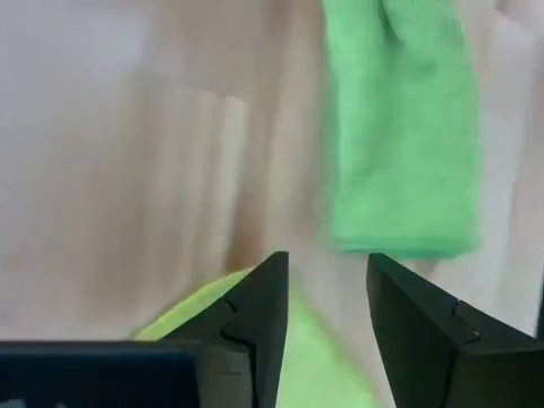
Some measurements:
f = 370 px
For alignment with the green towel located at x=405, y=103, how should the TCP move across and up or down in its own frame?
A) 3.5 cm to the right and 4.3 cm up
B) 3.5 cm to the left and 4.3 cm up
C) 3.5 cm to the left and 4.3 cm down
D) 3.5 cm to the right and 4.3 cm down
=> A
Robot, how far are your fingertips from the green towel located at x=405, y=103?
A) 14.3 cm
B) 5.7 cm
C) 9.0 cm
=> C
